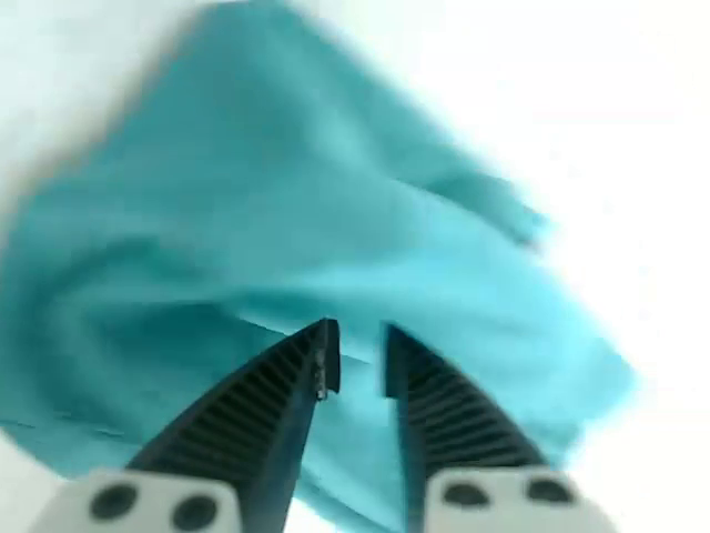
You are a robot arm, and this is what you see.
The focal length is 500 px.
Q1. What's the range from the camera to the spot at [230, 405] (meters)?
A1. Close to 0.099m.

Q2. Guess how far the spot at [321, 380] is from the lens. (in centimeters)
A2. 12.2cm.

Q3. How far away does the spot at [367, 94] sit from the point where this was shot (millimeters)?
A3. Roughly 165mm from the viewpoint.

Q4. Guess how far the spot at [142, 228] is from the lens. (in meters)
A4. About 0.166m.

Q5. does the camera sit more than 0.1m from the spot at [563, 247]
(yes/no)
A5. yes

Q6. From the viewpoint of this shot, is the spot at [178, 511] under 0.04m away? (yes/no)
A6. no

